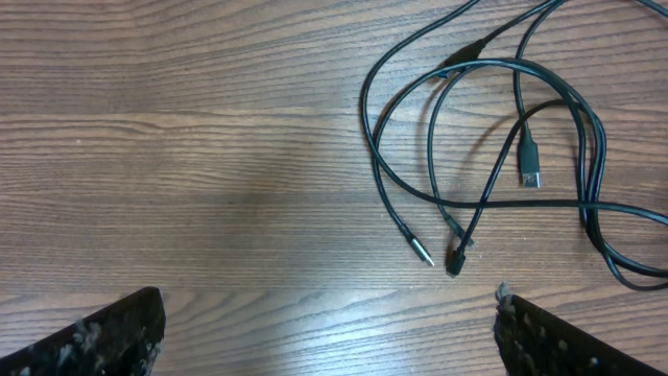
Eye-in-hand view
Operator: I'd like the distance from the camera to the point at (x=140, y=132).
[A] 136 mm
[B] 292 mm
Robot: [B] 292 mm
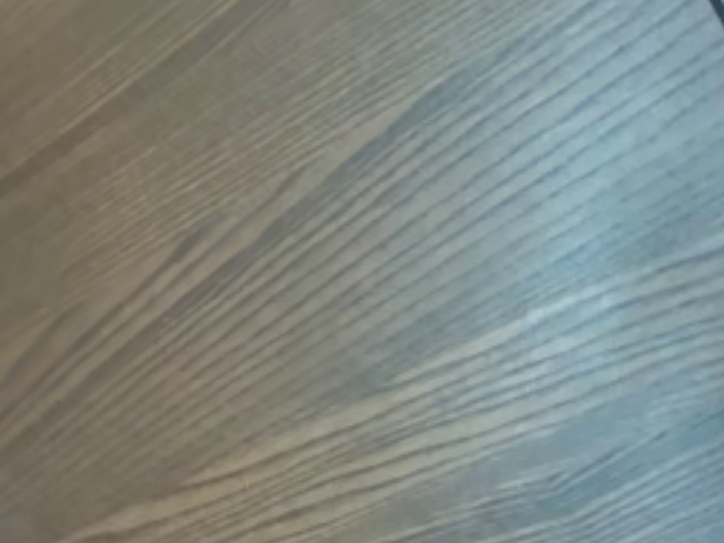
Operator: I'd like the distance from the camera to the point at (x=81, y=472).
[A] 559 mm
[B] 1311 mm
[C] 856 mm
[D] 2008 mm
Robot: [A] 559 mm
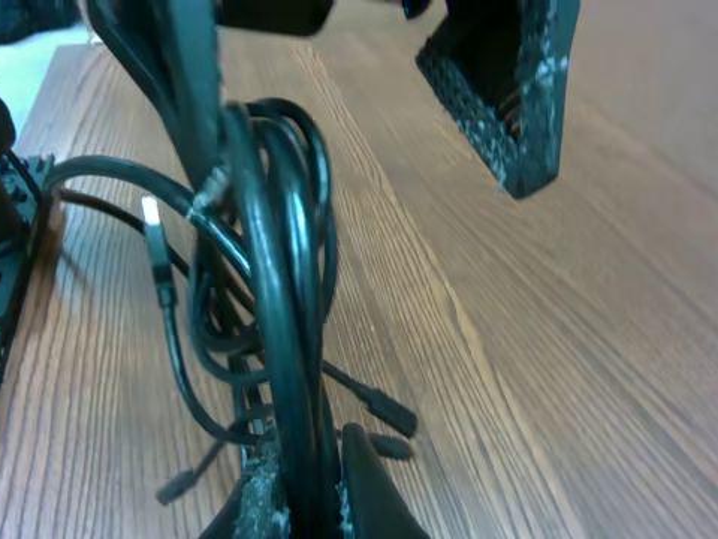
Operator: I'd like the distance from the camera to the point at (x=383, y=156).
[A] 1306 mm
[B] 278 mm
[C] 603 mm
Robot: [C] 603 mm
